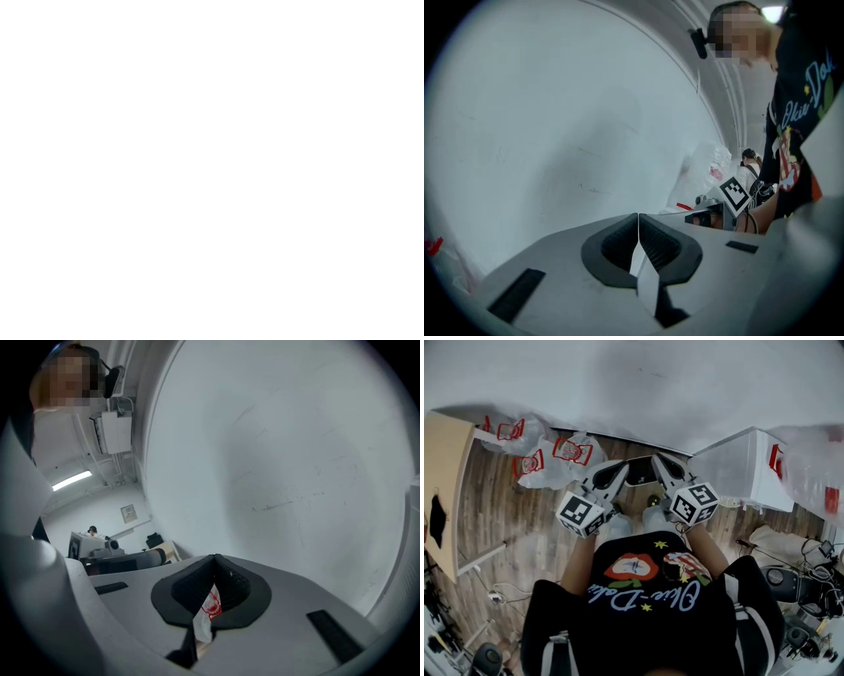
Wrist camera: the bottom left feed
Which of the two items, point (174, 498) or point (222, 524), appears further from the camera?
point (174, 498)

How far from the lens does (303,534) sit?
225 mm

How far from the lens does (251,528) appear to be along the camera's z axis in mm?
361

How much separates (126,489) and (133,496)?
0.319 m

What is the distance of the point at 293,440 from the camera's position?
6.99 inches

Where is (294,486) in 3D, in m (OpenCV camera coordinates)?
(0.209, -0.049, 0.215)

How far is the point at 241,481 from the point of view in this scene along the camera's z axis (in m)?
0.332

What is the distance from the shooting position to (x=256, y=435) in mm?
237

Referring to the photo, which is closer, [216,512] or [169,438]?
[216,512]

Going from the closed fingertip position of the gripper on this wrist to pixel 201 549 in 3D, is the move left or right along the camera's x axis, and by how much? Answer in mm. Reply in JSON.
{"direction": "left", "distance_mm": 97}

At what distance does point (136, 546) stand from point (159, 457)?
2.464 meters

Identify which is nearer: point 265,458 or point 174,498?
point 265,458

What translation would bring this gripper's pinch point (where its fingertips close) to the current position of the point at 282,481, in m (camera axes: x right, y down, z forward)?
(0.193, -0.117, 0.128)

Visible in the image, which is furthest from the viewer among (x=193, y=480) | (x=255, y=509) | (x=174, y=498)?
(x=174, y=498)

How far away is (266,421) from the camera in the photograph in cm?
20.0

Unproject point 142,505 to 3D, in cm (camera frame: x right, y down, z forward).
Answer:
(-198.7, 0.2, 239.8)

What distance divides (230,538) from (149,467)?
1351 millimetres

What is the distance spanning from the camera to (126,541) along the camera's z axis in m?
1.989

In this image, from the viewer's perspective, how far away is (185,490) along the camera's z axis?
2.046ft

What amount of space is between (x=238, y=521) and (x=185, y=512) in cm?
45.5

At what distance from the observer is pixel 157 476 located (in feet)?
3.349

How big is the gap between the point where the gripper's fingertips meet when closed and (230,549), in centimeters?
43.1

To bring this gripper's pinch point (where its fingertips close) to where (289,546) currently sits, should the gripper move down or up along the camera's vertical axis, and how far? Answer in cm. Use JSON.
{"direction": "down", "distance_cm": 8.3}

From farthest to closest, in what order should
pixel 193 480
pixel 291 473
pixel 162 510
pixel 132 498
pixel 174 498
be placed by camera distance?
pixel 132 498 > pixel 162 510 > pixel 174 498 > pixel 193 480 > pixel 291 473

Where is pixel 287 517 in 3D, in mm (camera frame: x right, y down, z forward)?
(216, 35, 250)

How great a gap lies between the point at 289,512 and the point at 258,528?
123 millimetres

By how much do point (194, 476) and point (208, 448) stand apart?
178mm
